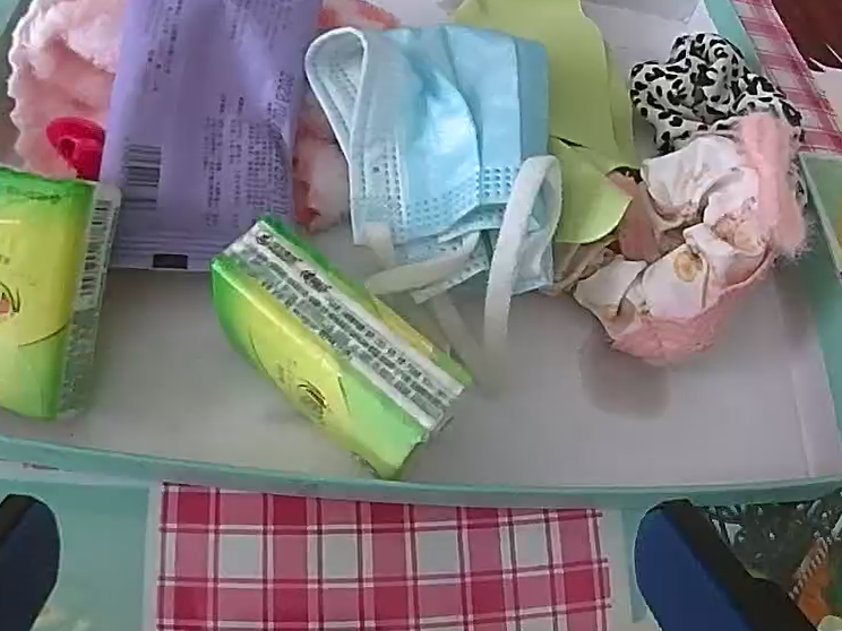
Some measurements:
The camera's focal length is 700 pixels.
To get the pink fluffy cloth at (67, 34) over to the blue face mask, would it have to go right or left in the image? right
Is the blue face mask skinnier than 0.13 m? yes
